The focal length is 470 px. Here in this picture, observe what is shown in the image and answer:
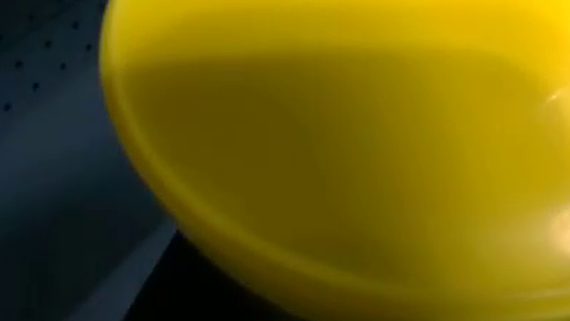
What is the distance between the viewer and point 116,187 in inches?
13.36

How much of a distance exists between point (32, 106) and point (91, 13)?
8.2 cm

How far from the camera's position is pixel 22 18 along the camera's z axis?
33.7cm

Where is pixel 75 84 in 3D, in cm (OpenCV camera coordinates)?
(-16.2, -5.9, 38.9)

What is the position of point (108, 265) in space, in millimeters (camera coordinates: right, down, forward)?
(-109, 66, 309)

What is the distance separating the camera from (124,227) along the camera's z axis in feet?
1.056

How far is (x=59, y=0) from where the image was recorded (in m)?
0.351

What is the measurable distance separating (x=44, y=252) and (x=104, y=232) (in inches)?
1.48

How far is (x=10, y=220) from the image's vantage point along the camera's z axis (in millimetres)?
329

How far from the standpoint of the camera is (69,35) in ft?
1.208

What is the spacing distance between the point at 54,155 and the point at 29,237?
0.063 meters

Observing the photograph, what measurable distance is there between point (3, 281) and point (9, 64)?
0.145 metres

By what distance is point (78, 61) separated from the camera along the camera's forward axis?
15.13 inches

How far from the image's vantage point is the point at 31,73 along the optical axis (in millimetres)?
358

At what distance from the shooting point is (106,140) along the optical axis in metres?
0.361

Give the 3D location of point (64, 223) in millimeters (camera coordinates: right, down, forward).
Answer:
(-143, 42, 327)
